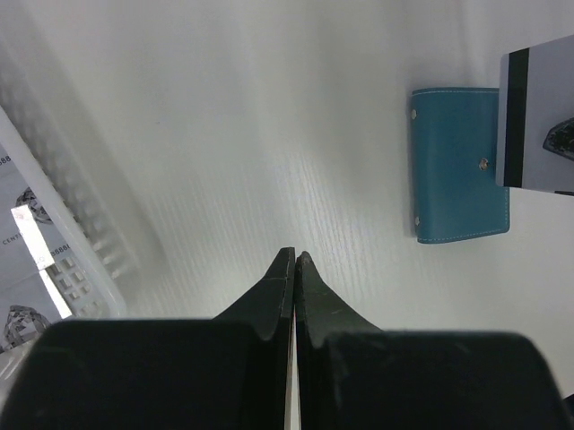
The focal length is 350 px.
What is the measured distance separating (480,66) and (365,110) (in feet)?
0.321

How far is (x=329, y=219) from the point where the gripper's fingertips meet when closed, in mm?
91

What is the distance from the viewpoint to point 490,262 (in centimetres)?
27.8

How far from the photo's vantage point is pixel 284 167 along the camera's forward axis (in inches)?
8.78

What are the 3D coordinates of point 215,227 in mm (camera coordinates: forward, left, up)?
(216, 47, -8)

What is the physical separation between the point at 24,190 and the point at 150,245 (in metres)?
0.070

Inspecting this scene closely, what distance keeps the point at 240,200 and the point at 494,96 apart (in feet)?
0.617

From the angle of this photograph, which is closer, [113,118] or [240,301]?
[240,301]

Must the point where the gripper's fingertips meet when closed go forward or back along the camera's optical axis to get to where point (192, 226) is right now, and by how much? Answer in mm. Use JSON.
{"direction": "forward", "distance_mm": 63}

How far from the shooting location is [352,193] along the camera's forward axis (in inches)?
9.36

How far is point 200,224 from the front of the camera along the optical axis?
21.4cm

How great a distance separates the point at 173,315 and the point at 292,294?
0.146 meters

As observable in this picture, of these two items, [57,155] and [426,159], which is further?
[426,159]

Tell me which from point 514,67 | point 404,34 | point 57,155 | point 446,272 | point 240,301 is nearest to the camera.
point 240,301

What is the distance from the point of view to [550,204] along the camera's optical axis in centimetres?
28.7

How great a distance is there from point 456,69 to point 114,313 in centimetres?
27.6

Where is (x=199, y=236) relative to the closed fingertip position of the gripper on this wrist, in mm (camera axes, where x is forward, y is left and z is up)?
(65, 57, 6)

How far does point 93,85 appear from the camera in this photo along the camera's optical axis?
18.9 centimetres

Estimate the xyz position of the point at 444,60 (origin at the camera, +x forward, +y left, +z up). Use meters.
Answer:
(0.244, -0.107, 0.109)

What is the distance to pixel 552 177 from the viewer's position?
202 millimetres

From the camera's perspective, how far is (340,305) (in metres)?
0.088

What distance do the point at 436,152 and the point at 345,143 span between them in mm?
61

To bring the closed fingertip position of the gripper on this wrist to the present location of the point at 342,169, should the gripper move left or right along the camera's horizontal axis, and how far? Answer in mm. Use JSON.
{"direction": "right", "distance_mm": 33}

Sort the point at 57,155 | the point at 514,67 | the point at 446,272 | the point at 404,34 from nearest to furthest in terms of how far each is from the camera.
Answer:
1. the point at 57,155
2. the point at 514,67
3. the point at 404,34
4. the point at 446,272

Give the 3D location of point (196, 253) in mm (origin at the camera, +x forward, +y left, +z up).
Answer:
(215, 58, -24)

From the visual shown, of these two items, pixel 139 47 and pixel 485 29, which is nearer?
pixel 139 47

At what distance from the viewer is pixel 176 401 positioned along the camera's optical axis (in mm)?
30
